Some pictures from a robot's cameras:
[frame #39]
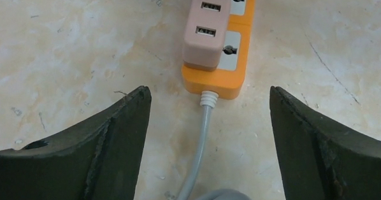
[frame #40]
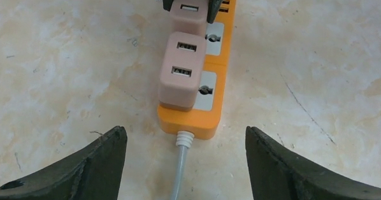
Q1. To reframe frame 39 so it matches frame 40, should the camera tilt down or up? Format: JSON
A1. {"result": "up"}

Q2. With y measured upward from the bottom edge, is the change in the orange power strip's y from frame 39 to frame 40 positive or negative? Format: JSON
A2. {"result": "negative"}

